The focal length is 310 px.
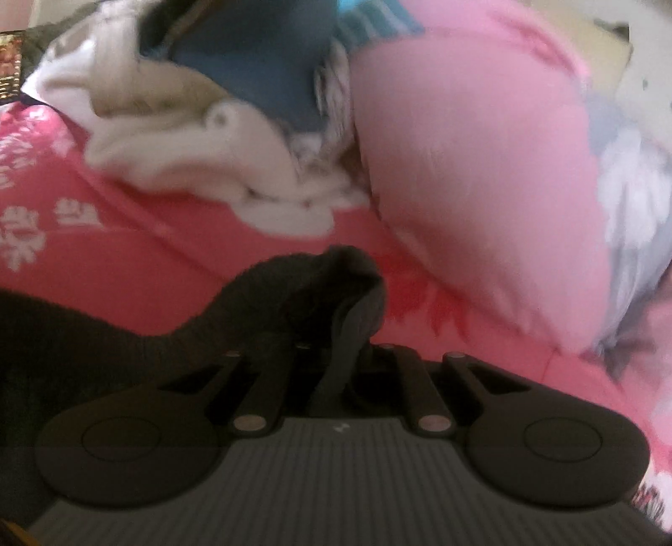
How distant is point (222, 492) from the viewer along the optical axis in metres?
0.037

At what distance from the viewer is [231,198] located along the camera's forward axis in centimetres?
23.3

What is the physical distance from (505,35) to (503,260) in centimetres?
21.2

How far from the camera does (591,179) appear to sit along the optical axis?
7.38 inches

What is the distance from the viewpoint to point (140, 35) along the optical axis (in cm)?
14.6

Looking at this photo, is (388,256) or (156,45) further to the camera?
(388,256)

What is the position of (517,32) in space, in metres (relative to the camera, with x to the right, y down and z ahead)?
(0.167, -0.222, 0.195)

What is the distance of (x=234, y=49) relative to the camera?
7.64 inches

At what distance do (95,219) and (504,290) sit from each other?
1.096ft

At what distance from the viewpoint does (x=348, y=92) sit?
0.251 meters

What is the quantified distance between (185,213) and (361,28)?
0.767 feet

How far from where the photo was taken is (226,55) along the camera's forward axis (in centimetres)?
19.4

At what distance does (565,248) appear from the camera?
0.204 meters

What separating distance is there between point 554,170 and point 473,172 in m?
0.071

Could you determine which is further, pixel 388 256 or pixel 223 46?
pixel 388 256

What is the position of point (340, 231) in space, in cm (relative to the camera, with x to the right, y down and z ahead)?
(-0.1, -3.3, 29.1)

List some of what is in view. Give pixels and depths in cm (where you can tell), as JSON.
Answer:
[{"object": "black knitted garment", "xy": [105, 336]}, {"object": "pink pillow", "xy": [462, 168], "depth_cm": 23.1}]

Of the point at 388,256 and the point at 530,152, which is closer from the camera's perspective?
the point at 530,152
